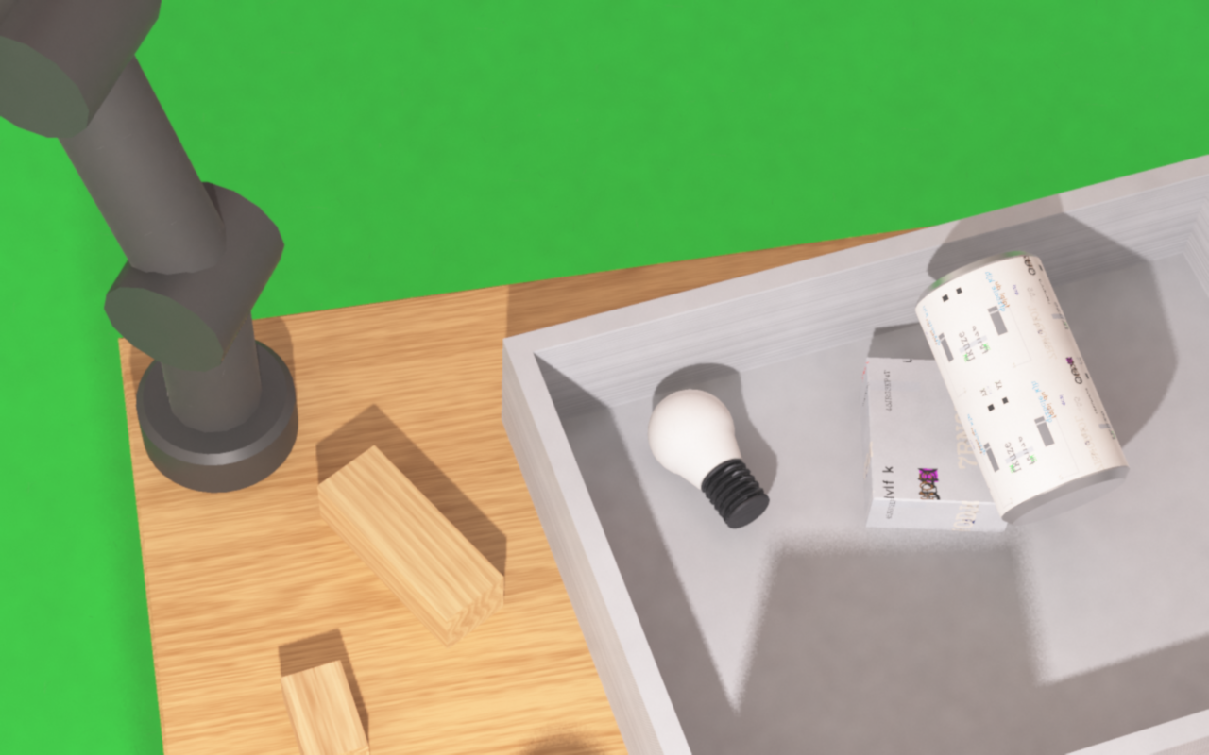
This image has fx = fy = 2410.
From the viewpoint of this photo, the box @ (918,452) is 1.2 meters away.
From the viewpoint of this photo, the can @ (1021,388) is 1.2 meters away.
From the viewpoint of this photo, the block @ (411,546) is 1.2 meters away.
